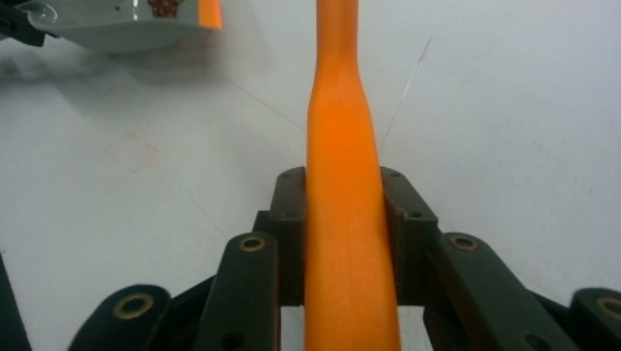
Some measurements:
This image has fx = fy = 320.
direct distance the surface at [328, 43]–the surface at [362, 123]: 1.5 inches
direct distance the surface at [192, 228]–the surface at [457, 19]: 11.6 inches
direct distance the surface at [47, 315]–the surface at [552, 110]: 13.3 inches
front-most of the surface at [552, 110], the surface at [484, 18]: the surface at [552, 110]
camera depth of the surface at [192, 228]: 7.7 inches
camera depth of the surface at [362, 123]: 4.1 inches
